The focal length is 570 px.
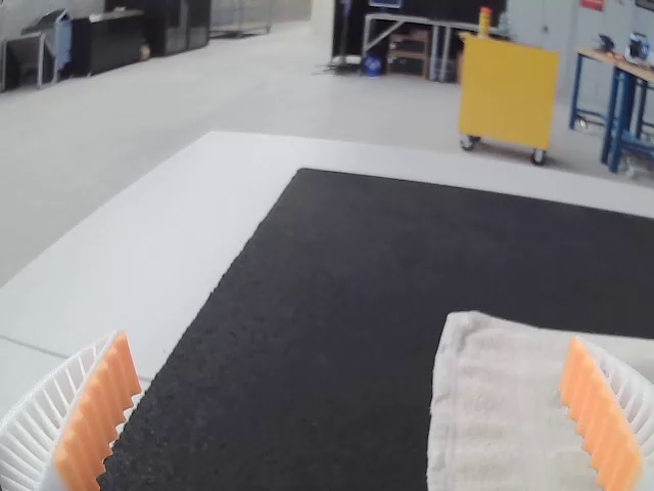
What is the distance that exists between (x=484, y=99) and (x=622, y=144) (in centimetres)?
138.4

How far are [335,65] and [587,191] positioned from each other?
6026 millimetres

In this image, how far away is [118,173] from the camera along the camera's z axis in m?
2.996

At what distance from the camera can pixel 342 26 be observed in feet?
20.694

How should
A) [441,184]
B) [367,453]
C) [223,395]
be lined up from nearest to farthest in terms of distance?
[367,453]
[223,395]
[441,184]

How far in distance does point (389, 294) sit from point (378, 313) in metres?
0.041

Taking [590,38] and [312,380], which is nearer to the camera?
[312,380]

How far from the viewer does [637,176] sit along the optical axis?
391.9 centimetres

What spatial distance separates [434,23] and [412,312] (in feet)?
20.292

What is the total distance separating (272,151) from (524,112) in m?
3.132

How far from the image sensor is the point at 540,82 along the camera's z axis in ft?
11.667

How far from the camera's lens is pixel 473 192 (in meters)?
0.853

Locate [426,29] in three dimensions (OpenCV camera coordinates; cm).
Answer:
(88.6, -270.7, 621.9)

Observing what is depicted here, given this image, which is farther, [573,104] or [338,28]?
[338,28]

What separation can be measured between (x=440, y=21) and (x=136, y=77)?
3558mm

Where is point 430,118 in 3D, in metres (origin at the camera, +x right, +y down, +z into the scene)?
(0.654, -1.150, 4.576)

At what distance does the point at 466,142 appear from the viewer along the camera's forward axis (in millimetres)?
3931

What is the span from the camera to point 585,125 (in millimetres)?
5405

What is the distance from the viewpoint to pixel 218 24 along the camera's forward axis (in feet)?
25.134

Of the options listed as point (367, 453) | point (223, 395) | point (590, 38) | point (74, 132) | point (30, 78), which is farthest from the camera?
point (590, 38)

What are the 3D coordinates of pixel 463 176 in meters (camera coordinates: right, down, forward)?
(0.188, -0.135, 0.939)

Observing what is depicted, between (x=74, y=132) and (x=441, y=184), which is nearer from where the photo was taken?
(x=441, y=184)

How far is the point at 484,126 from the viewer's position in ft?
12.573
